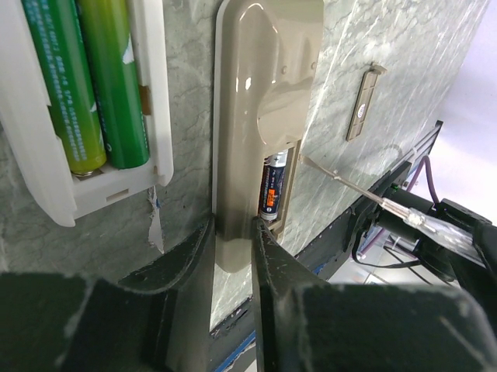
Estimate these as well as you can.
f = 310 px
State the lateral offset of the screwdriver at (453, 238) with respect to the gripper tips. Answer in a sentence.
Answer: Compared with the fingertips, the screwdriver at (453, 238) sits off to the side by 11.2 cm right.
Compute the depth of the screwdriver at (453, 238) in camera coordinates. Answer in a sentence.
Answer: From the viewpoint of this photo, the screwdriver at (453, 238) is 15.5 cm away.
